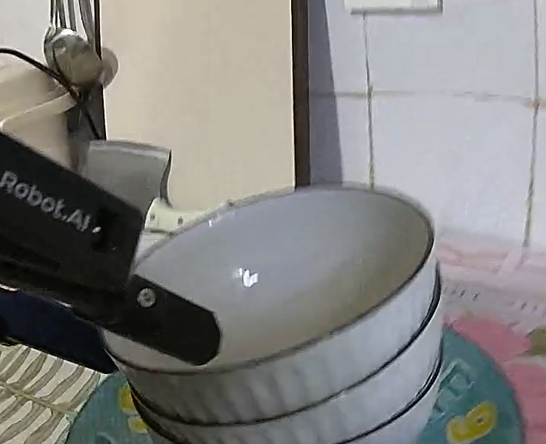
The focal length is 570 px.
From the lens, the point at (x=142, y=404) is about 6.9 inches away.
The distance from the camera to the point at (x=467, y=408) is 9.2 inches.
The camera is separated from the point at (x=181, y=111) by 22.9 inches.
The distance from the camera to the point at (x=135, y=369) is 6.4 inches.
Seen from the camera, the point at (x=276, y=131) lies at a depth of 20.5 inches.
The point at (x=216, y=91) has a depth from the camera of 21.7 inches.
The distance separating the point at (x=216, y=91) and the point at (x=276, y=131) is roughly 3.2 inches.
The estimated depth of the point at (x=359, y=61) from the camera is 19.9 inches.
